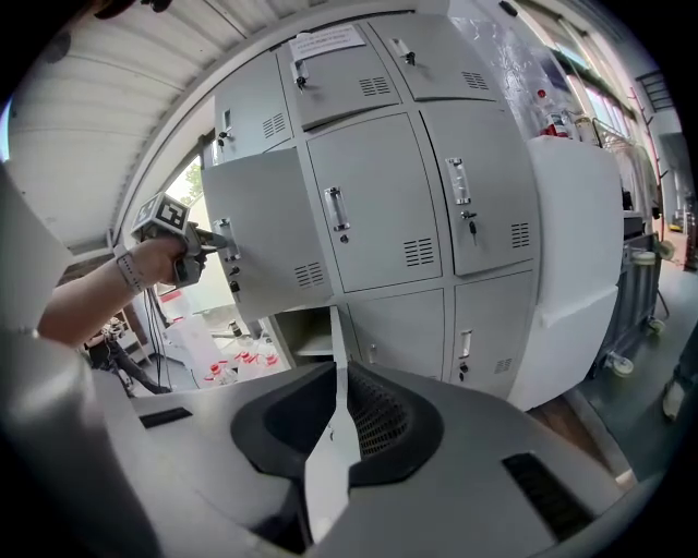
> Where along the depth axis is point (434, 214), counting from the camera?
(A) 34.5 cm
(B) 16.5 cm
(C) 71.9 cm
A
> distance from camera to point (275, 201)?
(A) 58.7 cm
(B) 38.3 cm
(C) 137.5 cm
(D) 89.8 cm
B
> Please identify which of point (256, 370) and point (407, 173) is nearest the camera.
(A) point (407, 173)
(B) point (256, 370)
A
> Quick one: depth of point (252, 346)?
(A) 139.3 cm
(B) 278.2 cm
A
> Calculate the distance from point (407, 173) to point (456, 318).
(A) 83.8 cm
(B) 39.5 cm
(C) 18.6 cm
B
